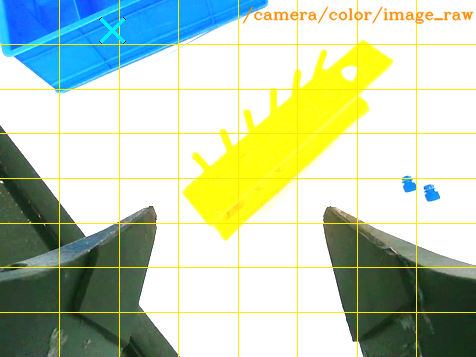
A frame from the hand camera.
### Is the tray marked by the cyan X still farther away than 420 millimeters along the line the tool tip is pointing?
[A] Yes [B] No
B

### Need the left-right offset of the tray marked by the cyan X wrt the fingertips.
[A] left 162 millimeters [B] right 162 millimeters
A

